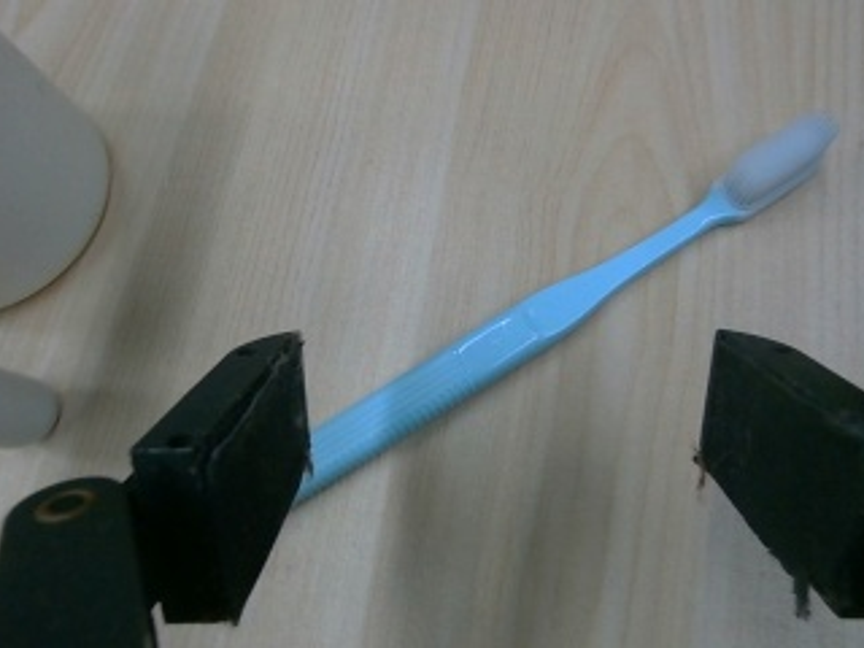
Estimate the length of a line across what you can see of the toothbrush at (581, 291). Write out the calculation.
Actual size ≈ 13.9 cm
Edges: (315, 464), (836, 127)
Size in pixels = √((836 - 315)² + (464 - 127)²) = 620 px
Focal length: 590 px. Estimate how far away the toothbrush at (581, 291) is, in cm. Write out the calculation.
Distance from the camera = focal length × actual size / size in pixels = 590 × 13.9 / 620 = 13.2 cm
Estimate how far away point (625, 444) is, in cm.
13.1
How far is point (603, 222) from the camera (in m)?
0.148
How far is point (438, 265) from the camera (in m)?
0.148
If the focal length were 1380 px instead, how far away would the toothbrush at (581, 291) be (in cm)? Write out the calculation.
Distance from the camera = focal length × actual size / size in pixels = 1380 × 13.9 / 620 = 30.9 cm
